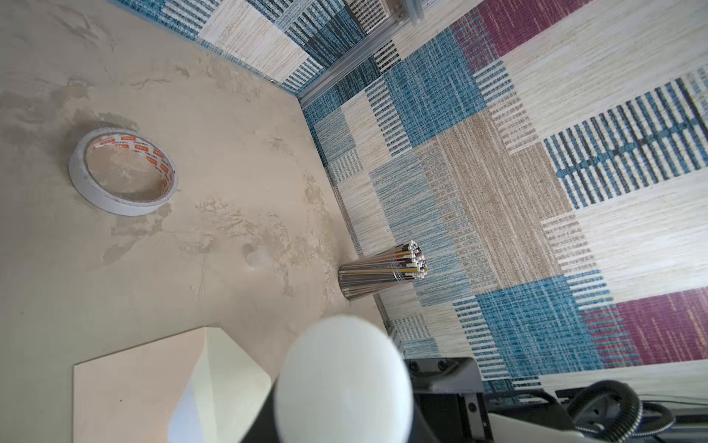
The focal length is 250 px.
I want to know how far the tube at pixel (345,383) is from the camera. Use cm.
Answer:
5.4 cm.
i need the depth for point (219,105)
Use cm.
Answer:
46.1 cm.
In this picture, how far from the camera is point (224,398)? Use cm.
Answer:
29.0 cm.
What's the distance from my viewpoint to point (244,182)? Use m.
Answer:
0.441 m.
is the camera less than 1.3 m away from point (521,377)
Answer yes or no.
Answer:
Yes.
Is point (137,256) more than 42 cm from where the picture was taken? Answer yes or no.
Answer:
No.
